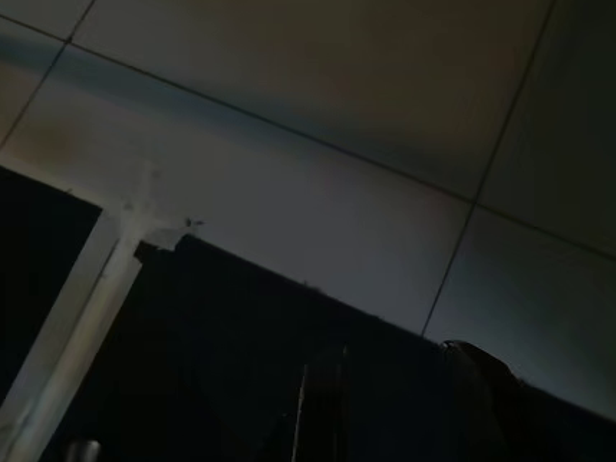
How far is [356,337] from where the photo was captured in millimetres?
591

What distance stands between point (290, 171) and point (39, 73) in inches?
12.60

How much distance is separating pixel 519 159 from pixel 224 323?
374mm

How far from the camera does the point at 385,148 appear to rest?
0.661 m

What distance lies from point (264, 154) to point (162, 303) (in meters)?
0.198

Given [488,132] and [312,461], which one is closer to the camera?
[312,461]

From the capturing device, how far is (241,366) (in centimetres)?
58.4

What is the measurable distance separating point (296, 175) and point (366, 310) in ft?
0.560

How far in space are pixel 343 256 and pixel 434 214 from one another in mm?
111

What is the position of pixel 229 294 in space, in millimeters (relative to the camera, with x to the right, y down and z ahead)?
(-81, 67, 608)

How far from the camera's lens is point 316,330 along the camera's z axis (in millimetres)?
594

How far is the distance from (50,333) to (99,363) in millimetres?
60

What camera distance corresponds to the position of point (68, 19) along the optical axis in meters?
0.728

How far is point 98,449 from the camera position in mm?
561

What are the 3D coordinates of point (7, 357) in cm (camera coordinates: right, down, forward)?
(-30.0, 12.8, 59.7)

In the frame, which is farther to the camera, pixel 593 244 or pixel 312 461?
pixel 593 244

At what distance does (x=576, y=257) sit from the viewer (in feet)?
1.993

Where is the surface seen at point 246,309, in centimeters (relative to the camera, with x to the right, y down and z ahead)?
(-6.3, 8.1, 60.2)

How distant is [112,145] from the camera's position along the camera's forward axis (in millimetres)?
667

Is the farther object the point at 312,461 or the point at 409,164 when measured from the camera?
the point at 409,164

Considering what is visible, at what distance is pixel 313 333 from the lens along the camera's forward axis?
59.3cm
